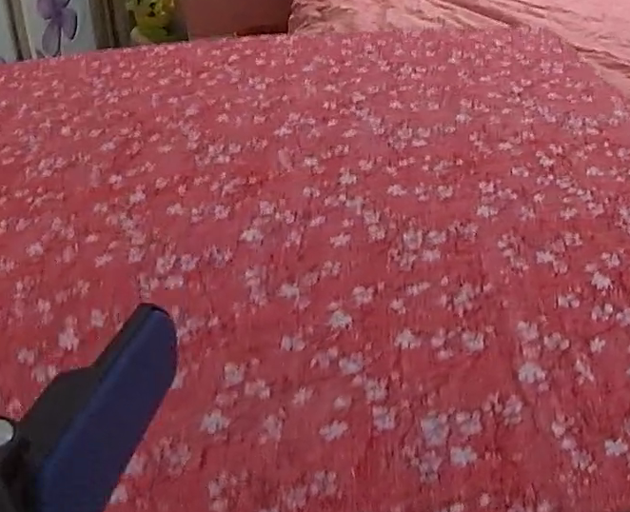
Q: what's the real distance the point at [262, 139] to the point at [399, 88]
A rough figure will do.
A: about 15 cm
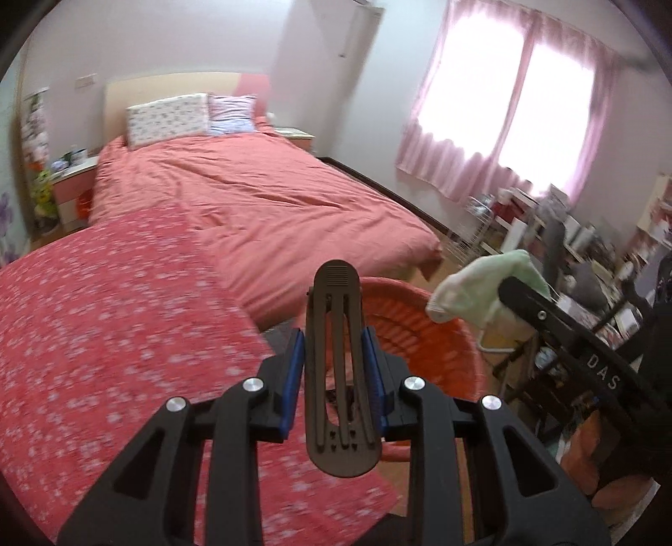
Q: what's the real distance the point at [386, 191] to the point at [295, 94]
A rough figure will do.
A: about 150 cm
